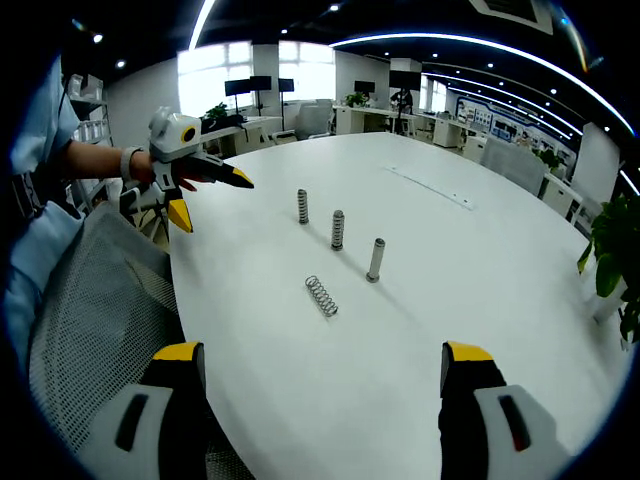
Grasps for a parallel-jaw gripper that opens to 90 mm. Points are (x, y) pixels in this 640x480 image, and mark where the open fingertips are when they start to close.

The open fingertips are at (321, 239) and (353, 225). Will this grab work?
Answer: Yes

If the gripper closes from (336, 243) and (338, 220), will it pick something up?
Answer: Yes

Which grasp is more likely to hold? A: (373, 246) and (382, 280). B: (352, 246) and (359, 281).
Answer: A

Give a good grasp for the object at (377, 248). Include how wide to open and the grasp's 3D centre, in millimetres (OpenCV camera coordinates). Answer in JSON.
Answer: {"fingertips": [[370, 253], [383, 270]], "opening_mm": 30, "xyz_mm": [62, 18, 242]}

